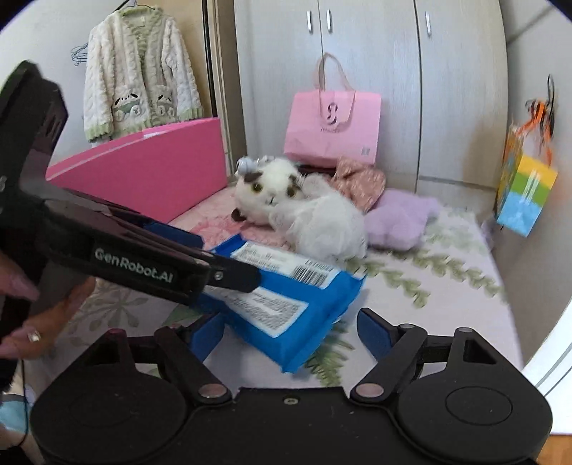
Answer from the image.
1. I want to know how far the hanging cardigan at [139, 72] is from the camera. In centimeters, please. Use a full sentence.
The hanging cardigan at [139, 72] sits 78.6 centimeters from the camera.
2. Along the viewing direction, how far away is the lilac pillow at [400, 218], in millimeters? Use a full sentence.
From where the picture was taken, the lilac pillow at [400, 218] is about 213 millimeters away.
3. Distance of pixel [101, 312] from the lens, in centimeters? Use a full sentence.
Seen from the camera, pixel [101, 312] lies at a depth of 17.6 centimeters.
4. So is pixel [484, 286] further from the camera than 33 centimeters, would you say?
No.
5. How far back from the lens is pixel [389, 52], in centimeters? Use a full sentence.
From the viewpoint of this photo, pixel [389, 52] is 67.8 centimeters away.
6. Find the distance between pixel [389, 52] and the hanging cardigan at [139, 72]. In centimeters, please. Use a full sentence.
Going straight from pixel [389, 52] to the hanging cardigan at [139, 72] covers 98.1 centimeters.
